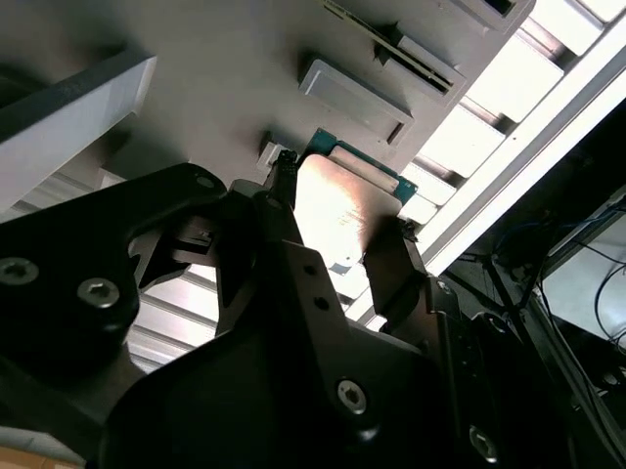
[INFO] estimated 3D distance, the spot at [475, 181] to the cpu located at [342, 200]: 12.4 centimetres
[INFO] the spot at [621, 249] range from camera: 111.8 centimetres
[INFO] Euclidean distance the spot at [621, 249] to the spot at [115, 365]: 141.1 centimetres
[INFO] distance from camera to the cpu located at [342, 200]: 14.5 centimetres
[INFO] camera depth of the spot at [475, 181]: 23.1 centimetres
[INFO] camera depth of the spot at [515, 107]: 20.5 centimetres
